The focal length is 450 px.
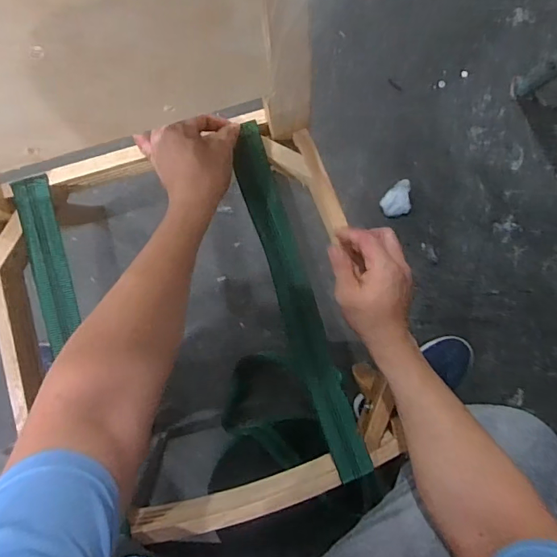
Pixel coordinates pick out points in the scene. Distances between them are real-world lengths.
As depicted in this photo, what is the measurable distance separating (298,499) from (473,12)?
1030 millimetres

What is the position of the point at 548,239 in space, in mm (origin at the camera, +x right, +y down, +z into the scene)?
(607, -88, 1005)

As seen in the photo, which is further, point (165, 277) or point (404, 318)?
point (404, 318)

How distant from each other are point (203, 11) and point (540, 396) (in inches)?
42.49

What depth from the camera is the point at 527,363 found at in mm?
1025

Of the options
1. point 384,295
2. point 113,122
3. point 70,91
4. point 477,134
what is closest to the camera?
point 70,91

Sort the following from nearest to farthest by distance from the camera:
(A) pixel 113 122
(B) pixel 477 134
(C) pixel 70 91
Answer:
(C) pixel 70 91
(A) pixel 113 122
(B) pixel 477 134

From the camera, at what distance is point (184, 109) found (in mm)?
443

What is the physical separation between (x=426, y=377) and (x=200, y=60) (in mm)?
385

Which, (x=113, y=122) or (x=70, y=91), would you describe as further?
(x=113, y=122)

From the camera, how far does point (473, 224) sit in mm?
997

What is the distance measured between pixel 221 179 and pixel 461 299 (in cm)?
71.5

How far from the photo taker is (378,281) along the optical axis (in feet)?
1.617

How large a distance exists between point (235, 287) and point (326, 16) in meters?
0.616

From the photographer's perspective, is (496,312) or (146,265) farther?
(496,312)

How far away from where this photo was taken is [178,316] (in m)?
0.440

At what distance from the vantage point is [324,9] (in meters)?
0.960

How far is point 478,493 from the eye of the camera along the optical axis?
424mm

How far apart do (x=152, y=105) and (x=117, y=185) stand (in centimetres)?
57.2

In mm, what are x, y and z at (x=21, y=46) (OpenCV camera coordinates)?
(-182, -164, 317)

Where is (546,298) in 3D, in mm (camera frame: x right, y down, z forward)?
(609, 46, 1016)

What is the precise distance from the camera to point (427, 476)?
1.510 feet

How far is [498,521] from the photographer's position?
1.340ft
